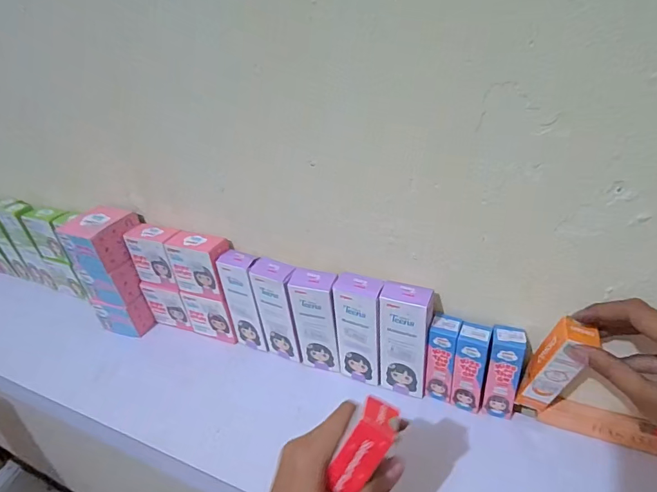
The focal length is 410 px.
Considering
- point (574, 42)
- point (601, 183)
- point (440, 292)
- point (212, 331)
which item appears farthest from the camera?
point (212, 331)

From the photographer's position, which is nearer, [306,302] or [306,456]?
[306,456]

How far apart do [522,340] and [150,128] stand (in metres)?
0.436

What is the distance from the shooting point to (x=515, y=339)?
0.326 m

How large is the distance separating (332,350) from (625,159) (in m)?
0.280

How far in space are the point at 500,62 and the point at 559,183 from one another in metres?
0.088

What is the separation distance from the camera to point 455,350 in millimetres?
339

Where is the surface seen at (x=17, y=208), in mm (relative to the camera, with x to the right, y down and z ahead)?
(-411, -49, 539)

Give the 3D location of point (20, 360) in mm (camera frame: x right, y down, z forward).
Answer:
(-833, 310, 1107)

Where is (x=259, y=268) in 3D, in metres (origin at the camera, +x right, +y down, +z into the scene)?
(-0.067, 0.022, 0.394)

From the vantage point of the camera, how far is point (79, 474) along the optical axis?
1287mm

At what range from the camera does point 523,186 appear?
0.918 feet

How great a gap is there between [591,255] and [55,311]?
1284 mm

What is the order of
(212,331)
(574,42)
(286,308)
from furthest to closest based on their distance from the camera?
(212,331) > (286,308) > (574,42)

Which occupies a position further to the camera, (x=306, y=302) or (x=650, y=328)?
(x=306, y=302)

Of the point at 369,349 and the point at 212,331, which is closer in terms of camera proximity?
the point at 369,349

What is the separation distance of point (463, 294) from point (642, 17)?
211 mm

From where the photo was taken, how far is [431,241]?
32.9 centimetres

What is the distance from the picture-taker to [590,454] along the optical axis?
1.046 ft

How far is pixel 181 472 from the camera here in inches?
53.98

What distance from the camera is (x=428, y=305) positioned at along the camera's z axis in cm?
32.9

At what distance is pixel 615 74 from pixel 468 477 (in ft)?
0.979

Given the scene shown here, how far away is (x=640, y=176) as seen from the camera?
0.250 m
